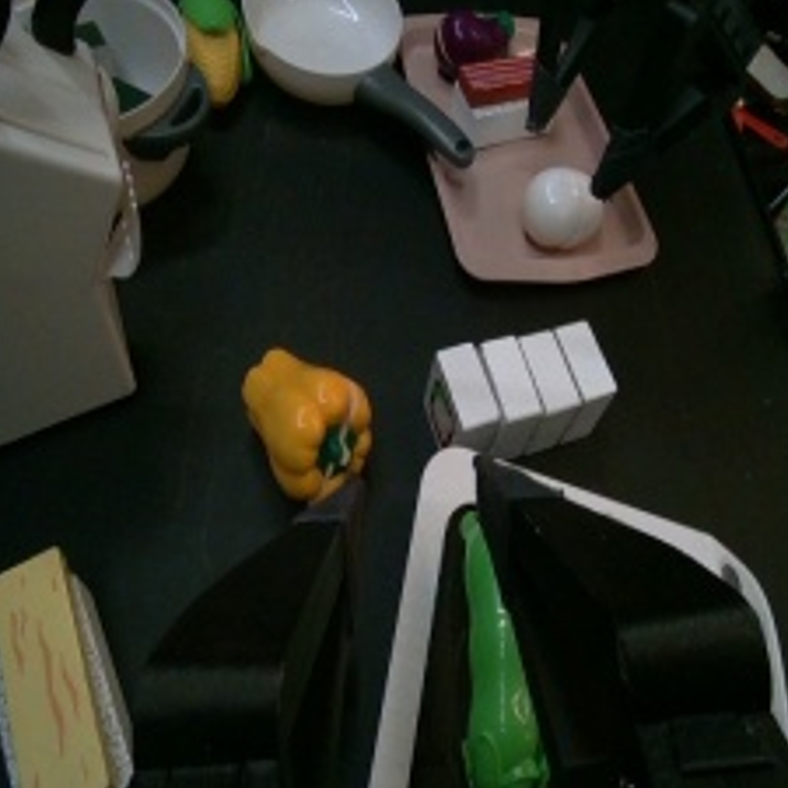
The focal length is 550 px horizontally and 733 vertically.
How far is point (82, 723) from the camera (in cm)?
19.3
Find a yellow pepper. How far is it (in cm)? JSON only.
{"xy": [306, 418], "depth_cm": 24.1}
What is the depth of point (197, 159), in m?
0.37
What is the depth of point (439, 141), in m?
0.37
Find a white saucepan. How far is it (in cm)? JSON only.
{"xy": [330, 26], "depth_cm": 44.2}
